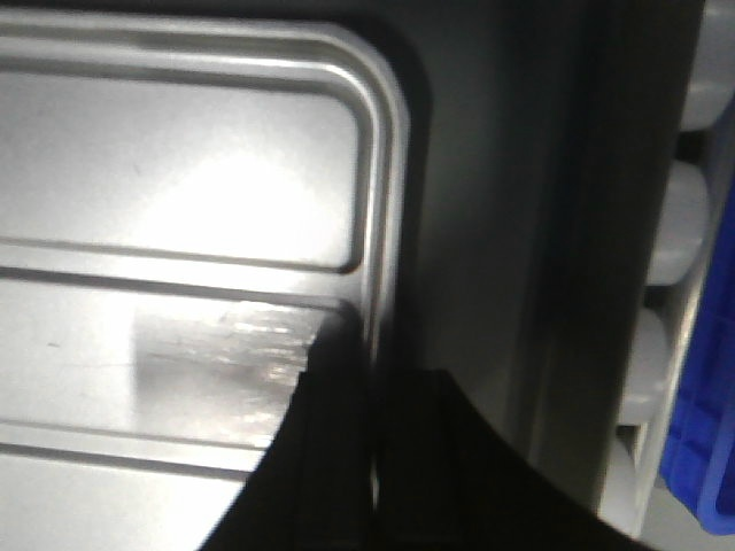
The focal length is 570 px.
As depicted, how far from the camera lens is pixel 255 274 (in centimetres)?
11.4

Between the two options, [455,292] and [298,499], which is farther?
[455,292]

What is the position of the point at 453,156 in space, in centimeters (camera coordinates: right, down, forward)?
(1.7, -1.9, 11.1)

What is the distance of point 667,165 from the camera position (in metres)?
0.099

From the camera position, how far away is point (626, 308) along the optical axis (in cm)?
11.0

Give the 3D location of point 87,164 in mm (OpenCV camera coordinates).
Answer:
(-55, -18, 112)

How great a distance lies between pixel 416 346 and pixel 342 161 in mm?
44

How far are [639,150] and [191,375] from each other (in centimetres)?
10.0

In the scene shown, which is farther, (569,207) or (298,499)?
(569,207)

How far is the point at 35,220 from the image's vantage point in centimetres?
11.4

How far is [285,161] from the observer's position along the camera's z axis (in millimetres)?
109

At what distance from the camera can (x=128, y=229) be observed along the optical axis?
113mm

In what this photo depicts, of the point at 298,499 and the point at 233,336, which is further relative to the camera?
the point at 233,336

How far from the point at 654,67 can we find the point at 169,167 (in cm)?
9.1

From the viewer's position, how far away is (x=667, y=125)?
9.8cm

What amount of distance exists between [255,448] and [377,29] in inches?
3.65

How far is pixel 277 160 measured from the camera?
109 millimetres

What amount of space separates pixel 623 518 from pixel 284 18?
13.5 centimetres

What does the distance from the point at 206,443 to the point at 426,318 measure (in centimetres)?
5.8

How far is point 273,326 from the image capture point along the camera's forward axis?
0.118m

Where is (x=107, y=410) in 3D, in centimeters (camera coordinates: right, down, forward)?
(-5.8, 3.5, 12.8)
